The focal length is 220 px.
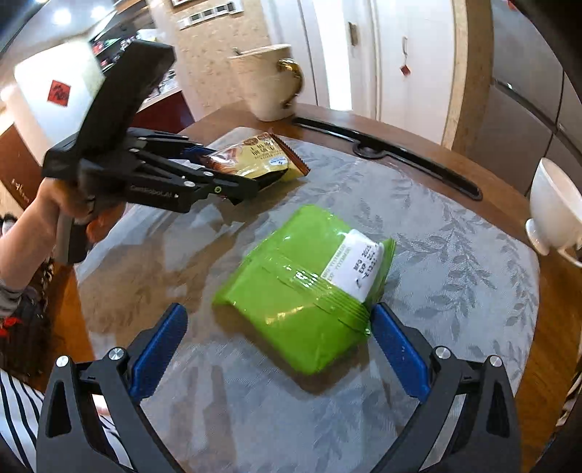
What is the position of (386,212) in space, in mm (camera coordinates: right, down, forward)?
(88, -28, 171)

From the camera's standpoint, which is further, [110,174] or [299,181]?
[299,181]

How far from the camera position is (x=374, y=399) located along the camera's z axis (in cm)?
9.9

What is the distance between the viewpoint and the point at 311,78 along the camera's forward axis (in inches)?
55.39

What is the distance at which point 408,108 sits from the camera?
1.174 m

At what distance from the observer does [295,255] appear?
4.98 inches

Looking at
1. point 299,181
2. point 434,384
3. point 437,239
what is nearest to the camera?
point 434,384

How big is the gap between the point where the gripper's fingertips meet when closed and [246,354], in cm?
4.0

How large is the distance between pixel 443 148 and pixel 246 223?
26.4cm

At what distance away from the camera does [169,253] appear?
19.1 centimetres

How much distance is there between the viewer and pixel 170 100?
1.324 metres

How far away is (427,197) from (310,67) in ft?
5.820

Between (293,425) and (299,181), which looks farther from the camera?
(299,181)

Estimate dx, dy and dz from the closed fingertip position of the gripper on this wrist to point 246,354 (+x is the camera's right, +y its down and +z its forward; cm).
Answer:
(-2.3, 3.3, 0.0)

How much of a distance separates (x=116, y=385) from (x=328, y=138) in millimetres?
294

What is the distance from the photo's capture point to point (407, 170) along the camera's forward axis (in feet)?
0.647

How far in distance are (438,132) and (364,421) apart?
152.6cm

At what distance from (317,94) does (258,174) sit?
183.7cm

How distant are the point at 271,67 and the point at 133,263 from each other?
27.9cm

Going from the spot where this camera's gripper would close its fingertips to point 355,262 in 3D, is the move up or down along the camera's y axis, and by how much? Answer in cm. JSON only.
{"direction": "up", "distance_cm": 2.7}

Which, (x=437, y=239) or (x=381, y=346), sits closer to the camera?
(x=381, y=346)

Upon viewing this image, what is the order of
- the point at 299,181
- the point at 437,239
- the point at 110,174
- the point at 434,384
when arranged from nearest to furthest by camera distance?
the point at 434,384, the point at 110,174, the point at 437,239, the point at 299,181

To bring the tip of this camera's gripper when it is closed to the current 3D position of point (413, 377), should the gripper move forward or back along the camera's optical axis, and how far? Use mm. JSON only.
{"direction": "back", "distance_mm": 66}

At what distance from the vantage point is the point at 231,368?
0.411 ft

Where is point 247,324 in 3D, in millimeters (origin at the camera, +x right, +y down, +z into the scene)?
(-22, 52, 141)

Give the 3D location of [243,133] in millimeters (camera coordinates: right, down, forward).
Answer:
(-56, -166, 299)

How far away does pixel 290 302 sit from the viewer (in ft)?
0.367
